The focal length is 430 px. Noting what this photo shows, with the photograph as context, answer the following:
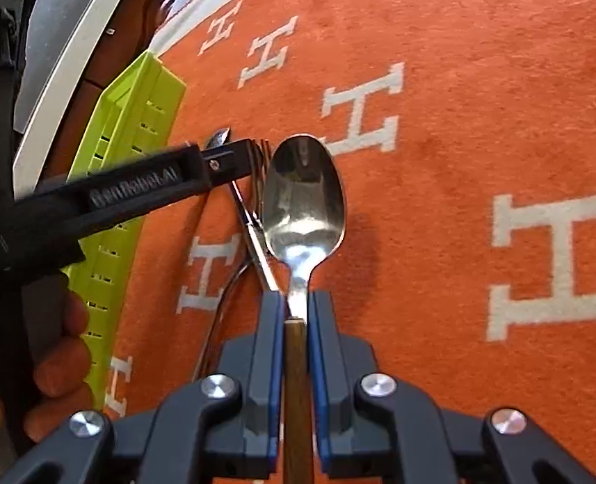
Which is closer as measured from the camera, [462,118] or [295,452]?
[295,452]

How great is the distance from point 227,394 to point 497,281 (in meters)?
0.083

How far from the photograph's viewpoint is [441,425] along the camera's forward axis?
0.236ft

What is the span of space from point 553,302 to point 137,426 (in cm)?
10.7

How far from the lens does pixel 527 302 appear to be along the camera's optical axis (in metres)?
0.108

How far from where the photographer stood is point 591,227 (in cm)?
9.9

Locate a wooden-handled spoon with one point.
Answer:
[303, 199]

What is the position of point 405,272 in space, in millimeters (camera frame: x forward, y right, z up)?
(141, 36, -11)

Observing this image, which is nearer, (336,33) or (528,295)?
(528,295)

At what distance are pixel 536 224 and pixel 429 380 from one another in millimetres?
57

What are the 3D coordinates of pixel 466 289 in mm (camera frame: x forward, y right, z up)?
(123, 51, -15)

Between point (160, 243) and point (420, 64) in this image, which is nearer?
point (420, 64)

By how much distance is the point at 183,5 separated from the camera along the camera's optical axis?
0.468 metres

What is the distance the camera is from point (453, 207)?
0.135 meters

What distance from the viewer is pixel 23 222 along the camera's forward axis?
4.28 inches

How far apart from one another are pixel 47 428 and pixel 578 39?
237 mm

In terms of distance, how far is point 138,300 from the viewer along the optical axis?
0.895 feet

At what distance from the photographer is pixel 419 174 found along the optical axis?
5.83 inches
